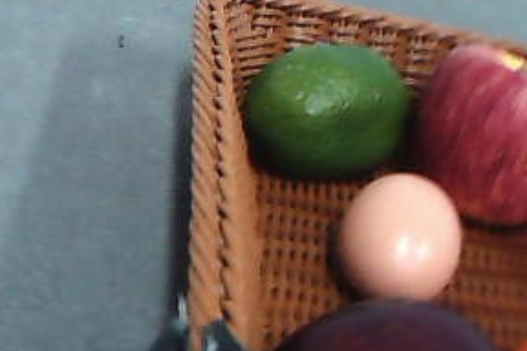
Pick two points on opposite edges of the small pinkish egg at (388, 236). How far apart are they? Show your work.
Actual size ≈ 4.4 cm
Edges: (337, 236), (462, 236)
Apparent size = 462 − 337 = 125 px
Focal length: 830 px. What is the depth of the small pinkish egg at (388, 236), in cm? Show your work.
Distance from the camera = focal length × actual size / apparent size = 830 × 4.4 / 125 = 29.2 cm
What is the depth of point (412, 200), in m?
0.304
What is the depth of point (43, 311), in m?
0.285
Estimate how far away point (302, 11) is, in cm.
40.0
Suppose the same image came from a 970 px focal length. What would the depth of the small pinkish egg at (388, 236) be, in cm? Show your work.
Distance from the camera = focal length × actual size / apparent size = 970 × 4.4 / 125 = 34.1 cm
